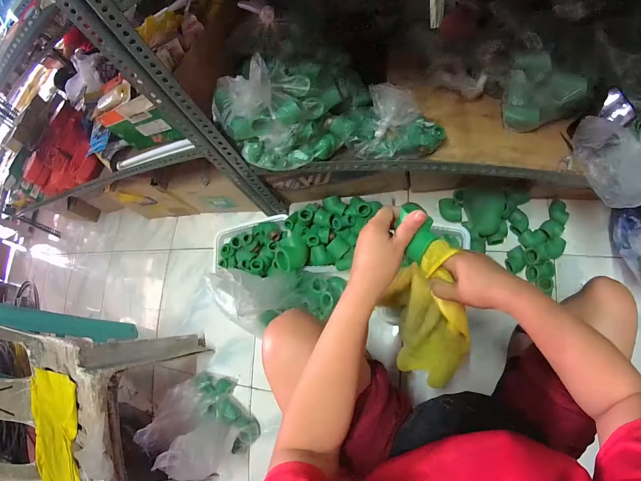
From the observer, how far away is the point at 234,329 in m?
0.948

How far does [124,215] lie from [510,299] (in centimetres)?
151.4

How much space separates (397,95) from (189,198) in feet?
2.485

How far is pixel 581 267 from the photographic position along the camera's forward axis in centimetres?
69.4

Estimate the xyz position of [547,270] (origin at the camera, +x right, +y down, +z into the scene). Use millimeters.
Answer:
(560, 63, 660)

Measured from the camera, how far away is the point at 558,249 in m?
0.681

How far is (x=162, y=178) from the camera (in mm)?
897

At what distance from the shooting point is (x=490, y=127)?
1.930ft

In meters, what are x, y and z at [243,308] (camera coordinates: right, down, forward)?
(-0.149, 0.127, 0.598)

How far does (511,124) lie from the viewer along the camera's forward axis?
55.7cm

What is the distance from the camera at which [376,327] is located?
767 millimetres

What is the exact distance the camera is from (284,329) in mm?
436

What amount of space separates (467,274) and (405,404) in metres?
0.232

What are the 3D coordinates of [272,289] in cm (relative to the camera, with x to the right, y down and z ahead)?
(-10.1, 10.1, 67.2)

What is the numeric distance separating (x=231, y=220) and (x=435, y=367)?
2.713ft

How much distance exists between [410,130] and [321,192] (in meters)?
0.324

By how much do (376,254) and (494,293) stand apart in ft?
0.475

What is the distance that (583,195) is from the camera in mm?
687
